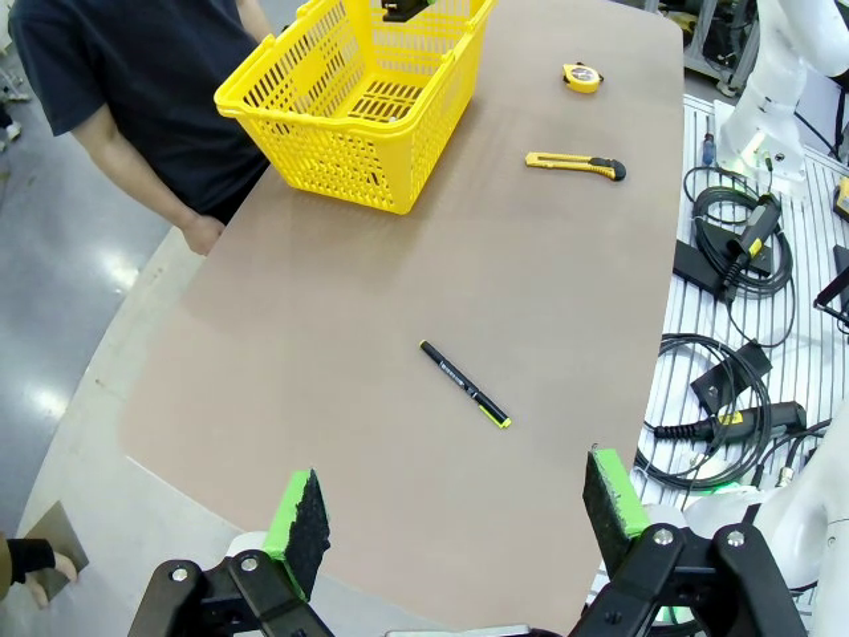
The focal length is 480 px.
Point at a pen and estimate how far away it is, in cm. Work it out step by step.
Position in the image: (455, 374)
Opposite edges: (420, 344), (508, 426)
Size in the image = √((508 - 420)² + (426 - 344)²) = 120 px
True size ≈ 13.3 cm
Distance from the camera = focal length · true size / size in the image = 480 · 13.3 / 120 = 53.2 cm
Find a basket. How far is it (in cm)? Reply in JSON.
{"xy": [352, 100], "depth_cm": 72.2}
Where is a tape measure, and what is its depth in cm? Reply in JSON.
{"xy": [581, 78], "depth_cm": 69.9}
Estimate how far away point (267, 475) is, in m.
0.491
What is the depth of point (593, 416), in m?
0.491
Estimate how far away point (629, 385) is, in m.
0.501
